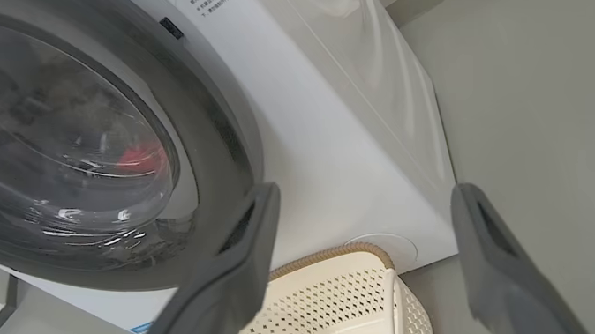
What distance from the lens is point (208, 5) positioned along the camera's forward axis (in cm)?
36.9

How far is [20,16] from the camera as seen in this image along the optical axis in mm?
362

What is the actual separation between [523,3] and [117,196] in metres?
0.831

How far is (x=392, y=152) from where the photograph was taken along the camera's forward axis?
482 mm

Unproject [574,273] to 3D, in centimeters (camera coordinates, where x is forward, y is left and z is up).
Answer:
(47.7, -32.2, -12.7)

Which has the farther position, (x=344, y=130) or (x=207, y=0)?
(x=344, y=130)

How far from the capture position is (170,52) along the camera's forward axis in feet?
1.147

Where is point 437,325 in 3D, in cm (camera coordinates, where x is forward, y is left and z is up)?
(56.2, -18.2, -20.8)

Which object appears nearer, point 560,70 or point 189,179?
point 189,179

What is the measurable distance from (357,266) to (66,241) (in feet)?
1.262

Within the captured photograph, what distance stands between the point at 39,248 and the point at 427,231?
513mm

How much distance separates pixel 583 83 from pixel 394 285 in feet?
1.491

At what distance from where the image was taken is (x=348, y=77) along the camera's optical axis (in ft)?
1.504

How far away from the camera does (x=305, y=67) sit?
0.402m

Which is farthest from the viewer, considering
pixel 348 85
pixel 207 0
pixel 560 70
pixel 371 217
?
pixel 560 70

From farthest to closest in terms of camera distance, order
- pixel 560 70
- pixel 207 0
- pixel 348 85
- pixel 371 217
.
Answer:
pixel 560 70 → pixel 371 217 → pixel 348 85 → pixel 207 0

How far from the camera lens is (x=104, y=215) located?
0.598m

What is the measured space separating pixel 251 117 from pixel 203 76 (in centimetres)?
7.9

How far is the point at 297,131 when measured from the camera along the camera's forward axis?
0.461 m

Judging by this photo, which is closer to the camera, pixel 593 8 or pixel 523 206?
pixel 523 206

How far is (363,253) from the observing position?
0.557 meters

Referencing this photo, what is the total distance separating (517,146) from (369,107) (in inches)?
12.24

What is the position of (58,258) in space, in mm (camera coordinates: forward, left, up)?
(621, 316, -121)
